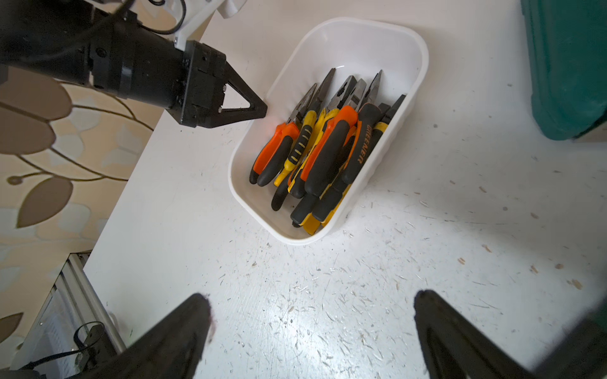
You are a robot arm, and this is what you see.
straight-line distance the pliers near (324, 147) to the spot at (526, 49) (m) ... 0.23
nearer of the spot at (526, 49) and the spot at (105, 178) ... spot at (526, 49)
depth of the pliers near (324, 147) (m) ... 0.22
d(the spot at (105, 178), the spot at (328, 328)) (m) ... 0.59
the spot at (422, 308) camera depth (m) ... 0.09
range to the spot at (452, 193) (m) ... 0.22
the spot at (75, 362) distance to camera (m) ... 0.38
